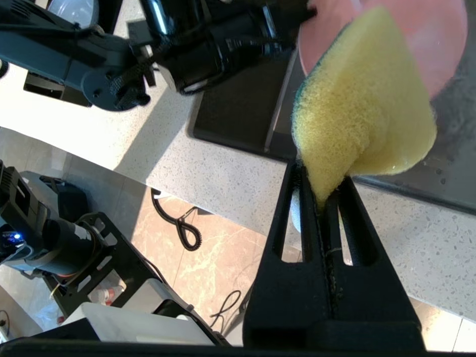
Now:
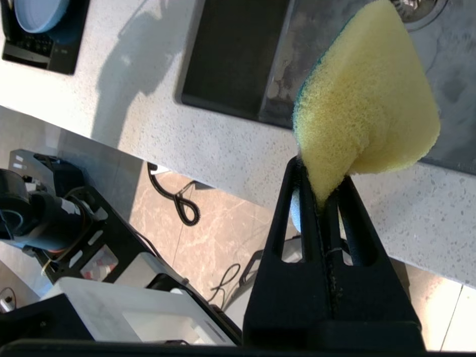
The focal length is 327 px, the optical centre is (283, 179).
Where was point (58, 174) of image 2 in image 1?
[62, 196]
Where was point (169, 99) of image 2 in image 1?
[182, 133]
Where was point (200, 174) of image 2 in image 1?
[209, 205]
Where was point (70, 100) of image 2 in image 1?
[87, 130]
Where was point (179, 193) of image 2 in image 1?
[181, 218]
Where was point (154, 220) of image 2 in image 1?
[155, 244]
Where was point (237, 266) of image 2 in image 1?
[237, 293]
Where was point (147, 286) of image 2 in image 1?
[154, 312]
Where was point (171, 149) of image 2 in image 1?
[182, 180]
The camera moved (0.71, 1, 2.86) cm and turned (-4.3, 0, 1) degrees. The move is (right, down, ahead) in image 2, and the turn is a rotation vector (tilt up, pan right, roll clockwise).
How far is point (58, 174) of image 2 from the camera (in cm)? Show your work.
Match in image 1: (62, 196)
Lens distortion: small
Without the rotation = (62, 196) rotated by (4.3, 0, -1) degrees = (62, 175)
Shift in x = 62 - 58 = 4 px, too small to triangulate
Depth: about 191.8 cm
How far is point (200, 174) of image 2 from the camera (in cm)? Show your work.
Match in image 1: (209, 205)
Lens distortion: small
Without the rotation = (209, 205) rotated by (4.3, 0, -1) degrees = (209, 182)
Shift in x = 209 - 200 = 9 px, too small to triangulate
Depth: about 46.6 cm
